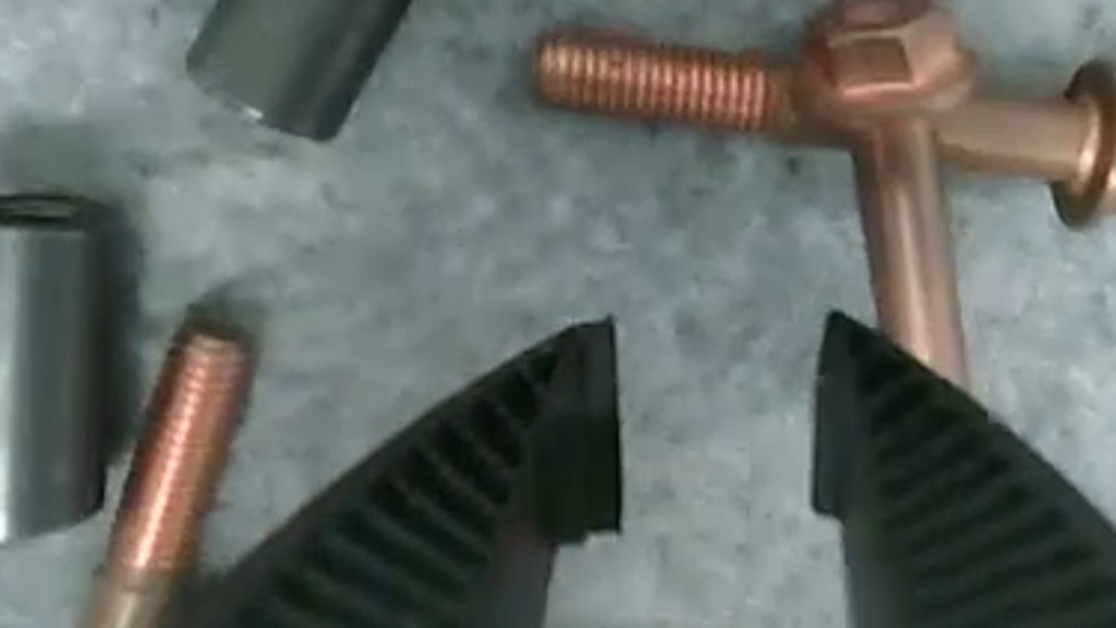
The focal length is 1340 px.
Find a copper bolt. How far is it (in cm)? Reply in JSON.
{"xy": [197, 403], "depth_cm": 15.2}
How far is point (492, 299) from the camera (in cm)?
16.3
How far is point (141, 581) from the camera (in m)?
0.15
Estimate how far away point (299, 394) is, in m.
0.16
